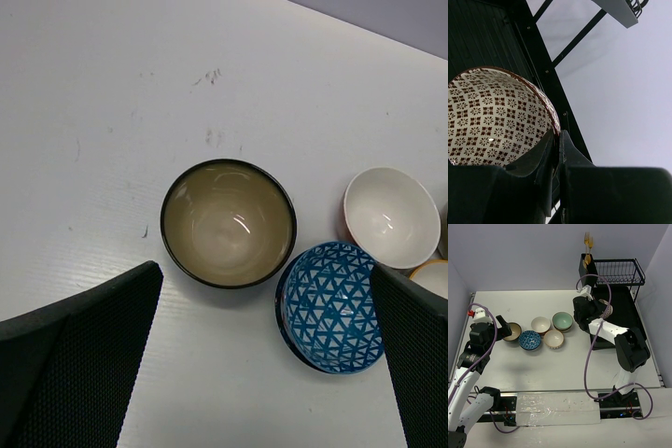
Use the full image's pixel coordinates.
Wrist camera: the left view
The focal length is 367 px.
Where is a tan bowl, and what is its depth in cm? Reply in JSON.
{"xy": [228, 222], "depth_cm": 37.8}
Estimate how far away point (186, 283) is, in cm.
36.5
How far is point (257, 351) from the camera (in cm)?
36.4
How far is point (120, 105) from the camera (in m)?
0.403
